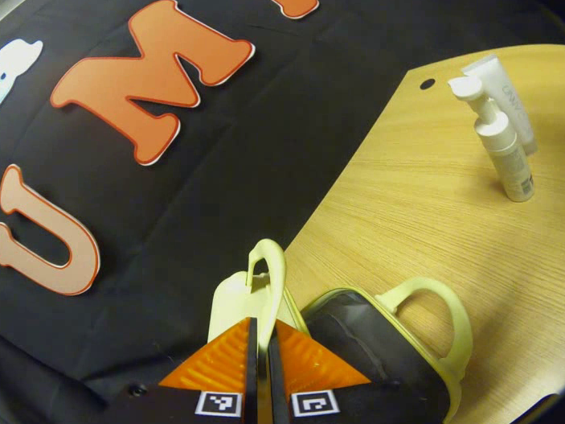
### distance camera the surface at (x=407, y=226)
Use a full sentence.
The surface at (x=407, y=226) appears at a camera distance of 391 millimetres.

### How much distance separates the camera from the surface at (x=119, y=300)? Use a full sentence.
The surface at (x=119, y=300) sits 520 millimetres from the camera.

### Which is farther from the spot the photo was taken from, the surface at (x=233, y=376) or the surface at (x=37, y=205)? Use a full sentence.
Depth comparison of the surface at (x=233, y=376) and the surface at (x=37, y=205): the farther is the surface at (x=37, y=205).

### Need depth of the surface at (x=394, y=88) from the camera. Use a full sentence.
Seen from the camera, the surface at (x=394, y=88) lies at a depth of 618 millimetres.

